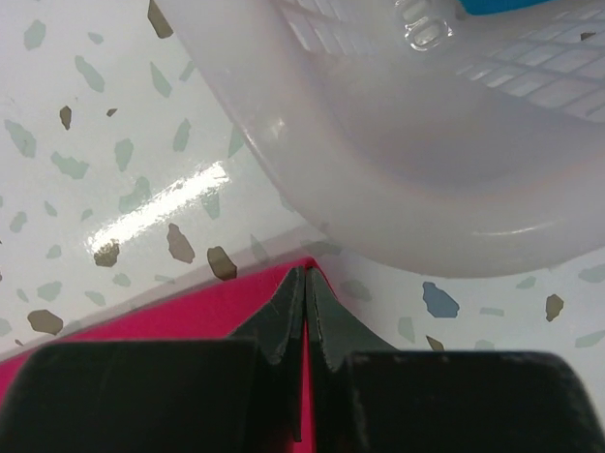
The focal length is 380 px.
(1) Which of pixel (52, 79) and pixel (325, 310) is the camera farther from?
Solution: pixel (52, 79)
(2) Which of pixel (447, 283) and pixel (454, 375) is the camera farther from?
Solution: pixel (447, 283)
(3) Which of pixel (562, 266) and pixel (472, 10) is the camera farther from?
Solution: pixel (562, 266)
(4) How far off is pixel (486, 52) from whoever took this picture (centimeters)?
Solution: ~14.0 cm
